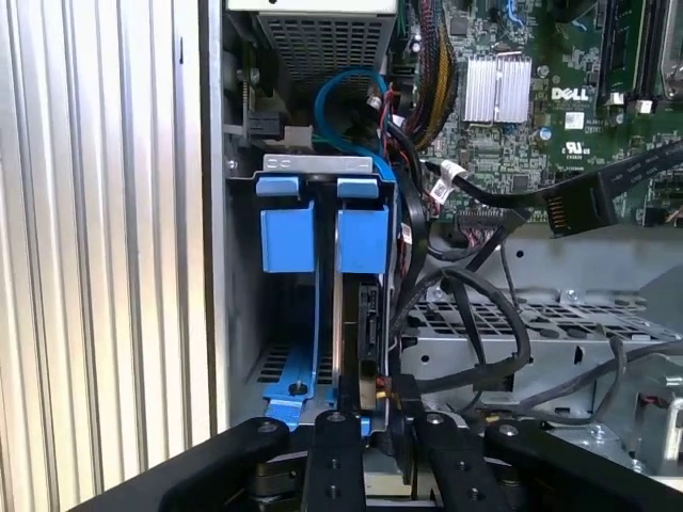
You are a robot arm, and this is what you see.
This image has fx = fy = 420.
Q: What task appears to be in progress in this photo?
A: A gripper appears to be working on components or cables inside an open computer case.
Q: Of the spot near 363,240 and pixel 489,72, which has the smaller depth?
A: spot near 363,240
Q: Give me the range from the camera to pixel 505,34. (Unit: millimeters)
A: 287
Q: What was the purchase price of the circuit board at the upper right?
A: The purchase price of the circuit board cannot be determined from the photo.
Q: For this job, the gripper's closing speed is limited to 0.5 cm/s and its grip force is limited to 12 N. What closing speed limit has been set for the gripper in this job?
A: 0.5 cm/s.
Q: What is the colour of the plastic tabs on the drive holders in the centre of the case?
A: Blue.
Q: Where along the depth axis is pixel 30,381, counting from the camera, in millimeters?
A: 345
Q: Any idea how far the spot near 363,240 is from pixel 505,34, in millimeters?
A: 213
